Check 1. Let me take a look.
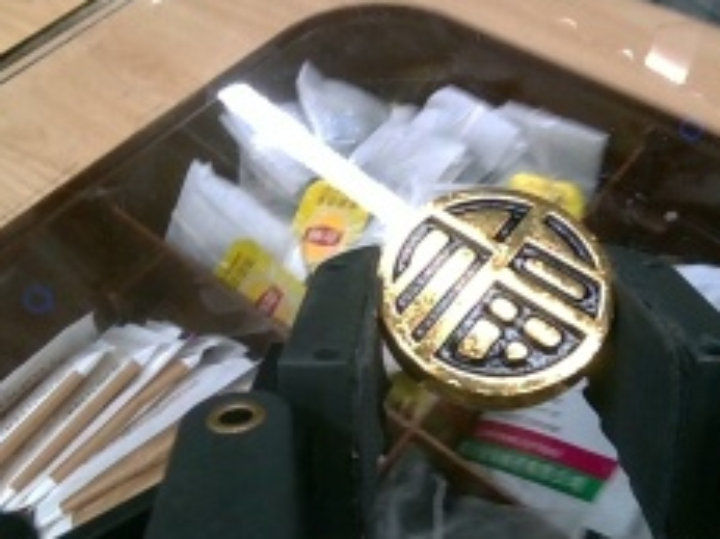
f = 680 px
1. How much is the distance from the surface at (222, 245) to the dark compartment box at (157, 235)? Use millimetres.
28 millimeters
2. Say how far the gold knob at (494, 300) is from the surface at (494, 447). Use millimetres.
85 millimeters
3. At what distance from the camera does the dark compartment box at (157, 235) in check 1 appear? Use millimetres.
229 millimeters
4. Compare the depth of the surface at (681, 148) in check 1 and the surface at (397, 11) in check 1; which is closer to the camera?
the surface at (681, 148) in check 1
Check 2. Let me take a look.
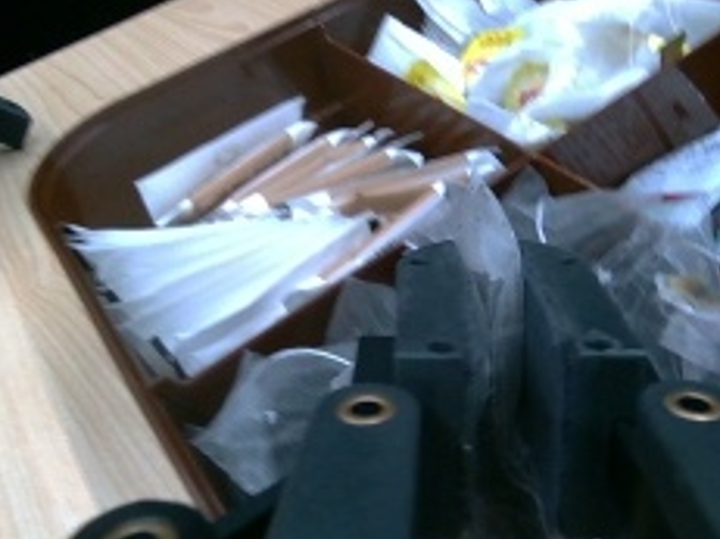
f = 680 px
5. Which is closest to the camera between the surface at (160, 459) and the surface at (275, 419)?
the surface at (275, 419)
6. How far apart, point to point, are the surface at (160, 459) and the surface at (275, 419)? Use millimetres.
78 millimeters
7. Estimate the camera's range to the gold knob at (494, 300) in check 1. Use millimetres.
92 millimeters
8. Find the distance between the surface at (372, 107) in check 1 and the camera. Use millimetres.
256 millimeters
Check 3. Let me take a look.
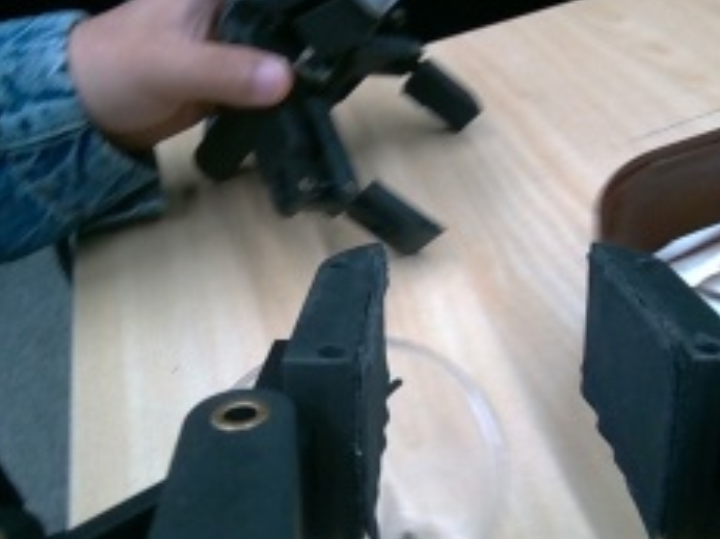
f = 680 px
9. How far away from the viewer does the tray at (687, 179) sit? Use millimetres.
236 millimeters
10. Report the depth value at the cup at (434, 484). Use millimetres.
233 millimeters
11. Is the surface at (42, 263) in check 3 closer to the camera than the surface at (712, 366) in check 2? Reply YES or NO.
NO
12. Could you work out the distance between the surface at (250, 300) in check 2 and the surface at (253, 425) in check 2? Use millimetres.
41 millimeters
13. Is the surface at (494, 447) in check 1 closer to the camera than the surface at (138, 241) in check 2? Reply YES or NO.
YES
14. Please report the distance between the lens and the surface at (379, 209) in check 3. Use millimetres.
287 millimeters
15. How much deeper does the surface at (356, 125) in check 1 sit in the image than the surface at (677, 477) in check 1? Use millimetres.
171 millimeters
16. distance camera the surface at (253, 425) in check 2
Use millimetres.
151 millimeters
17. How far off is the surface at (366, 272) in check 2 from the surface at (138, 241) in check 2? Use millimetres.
74 millimeters
